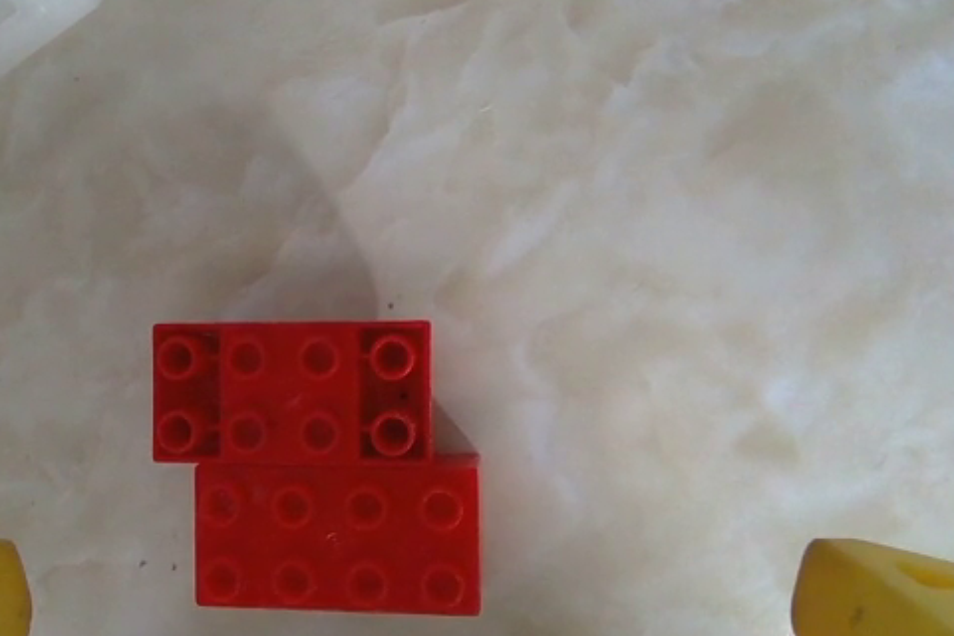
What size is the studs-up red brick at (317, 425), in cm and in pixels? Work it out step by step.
True span ≈ 6.2 cm
Edges: (317, 322), (317, 609)
Span in the image = 609 − 322 = 287 px
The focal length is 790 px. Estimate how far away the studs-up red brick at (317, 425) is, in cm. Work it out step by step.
Depth = focal length × true span / span in the image = 790 × 6.2 / 287 = 17.1 cm
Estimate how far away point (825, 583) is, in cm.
8.8
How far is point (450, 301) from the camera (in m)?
0.189
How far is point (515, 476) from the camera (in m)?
0.185
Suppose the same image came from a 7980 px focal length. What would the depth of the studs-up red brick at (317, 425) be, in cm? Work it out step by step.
Depth = focal length × true span / span in the image = 7980 × 6.2 / 287 = 172.4 cm
